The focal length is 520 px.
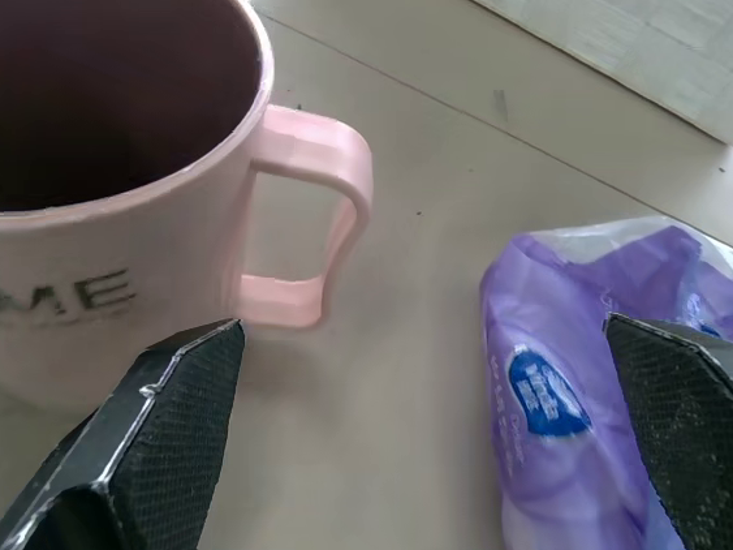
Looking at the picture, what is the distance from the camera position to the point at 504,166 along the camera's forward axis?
242 millimetres

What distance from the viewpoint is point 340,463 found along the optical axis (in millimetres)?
148

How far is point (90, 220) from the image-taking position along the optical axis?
0.077 meters

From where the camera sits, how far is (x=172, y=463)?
68 millimetres

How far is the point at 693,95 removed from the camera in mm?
297

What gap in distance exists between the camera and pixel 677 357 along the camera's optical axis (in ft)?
0.252

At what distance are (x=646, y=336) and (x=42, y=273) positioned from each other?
100mm

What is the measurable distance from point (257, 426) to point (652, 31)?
0.300 metres

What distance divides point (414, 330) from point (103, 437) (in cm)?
12.7

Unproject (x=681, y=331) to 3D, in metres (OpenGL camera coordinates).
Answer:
(0.051, -0.009, -0.081)

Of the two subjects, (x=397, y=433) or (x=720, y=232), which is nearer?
(x=397, y=433)

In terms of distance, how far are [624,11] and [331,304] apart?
0.251 m

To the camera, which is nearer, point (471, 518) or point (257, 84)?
point (257, 84)

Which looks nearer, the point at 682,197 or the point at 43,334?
the point at 43,334

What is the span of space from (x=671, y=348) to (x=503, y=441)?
77 mm

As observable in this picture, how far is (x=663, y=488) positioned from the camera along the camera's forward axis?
8.0cm

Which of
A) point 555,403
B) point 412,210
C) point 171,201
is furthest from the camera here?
point 412,210

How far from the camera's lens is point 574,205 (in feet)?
0.789

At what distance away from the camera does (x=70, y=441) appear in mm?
61

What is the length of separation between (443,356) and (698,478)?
10.6 centimetres

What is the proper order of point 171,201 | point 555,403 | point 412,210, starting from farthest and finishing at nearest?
1. point 412,210
2. point 555,403
3. point 171,201

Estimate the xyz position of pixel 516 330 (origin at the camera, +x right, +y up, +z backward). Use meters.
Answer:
(0.046, -0.017, -0.157)

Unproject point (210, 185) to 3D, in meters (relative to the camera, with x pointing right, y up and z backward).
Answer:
(-0.028, 0.016, -0.091)
